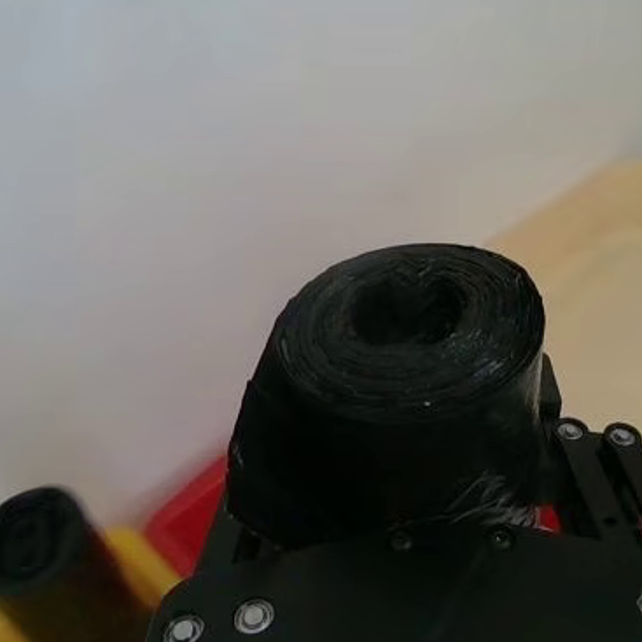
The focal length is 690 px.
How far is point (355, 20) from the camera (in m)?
0.378
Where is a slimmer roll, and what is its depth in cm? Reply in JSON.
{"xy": [51, 569], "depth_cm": 23.4}
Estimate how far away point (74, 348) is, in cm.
31.2
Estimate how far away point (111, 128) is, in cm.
29.3
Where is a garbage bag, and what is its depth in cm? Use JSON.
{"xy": [397, 369], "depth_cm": 11.9}
